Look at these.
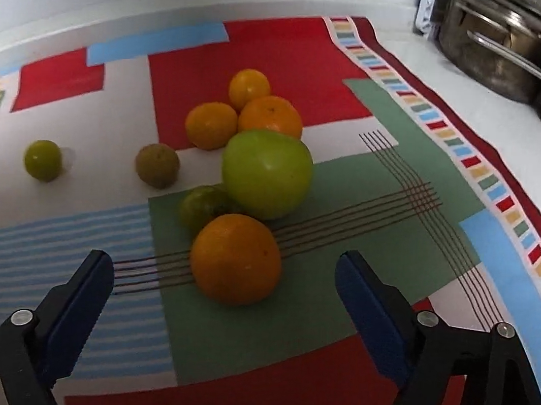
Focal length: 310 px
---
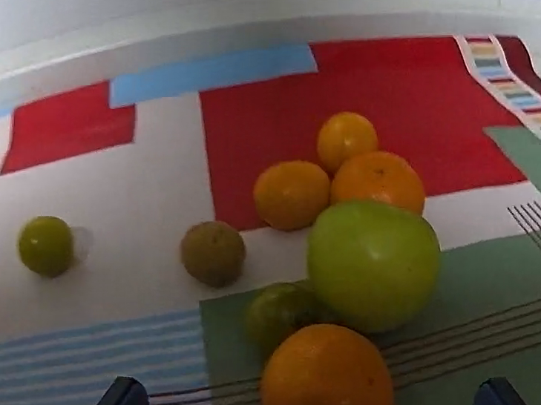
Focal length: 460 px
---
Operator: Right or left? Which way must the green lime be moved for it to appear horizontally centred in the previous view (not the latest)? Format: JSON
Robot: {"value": "right"}
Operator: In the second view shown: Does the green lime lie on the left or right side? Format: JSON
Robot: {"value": "left"}
